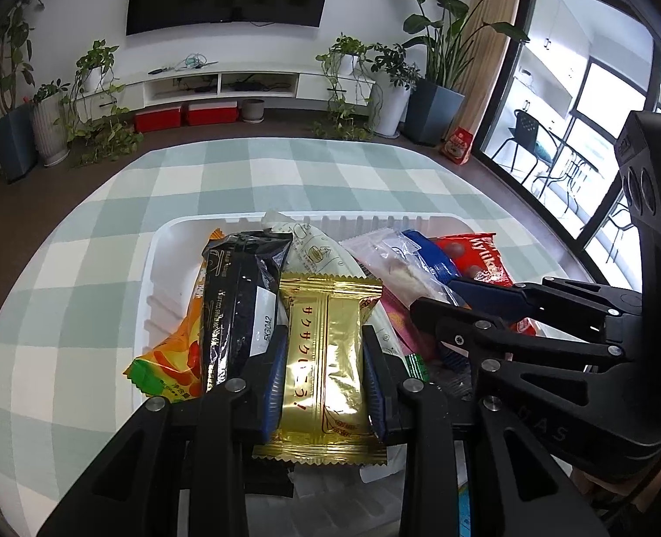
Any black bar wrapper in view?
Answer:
yes
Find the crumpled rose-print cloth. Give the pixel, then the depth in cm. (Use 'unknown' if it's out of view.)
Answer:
unknown
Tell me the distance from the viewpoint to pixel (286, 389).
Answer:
Relative to the camera, pixel (286, 389) sits at a depth of 8.8 cm.
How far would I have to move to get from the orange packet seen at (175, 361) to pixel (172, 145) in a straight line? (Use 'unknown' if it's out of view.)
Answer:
The orange packet seen at (175, 361) and pixel (172, 145) sit about 161.9 cm from each other.
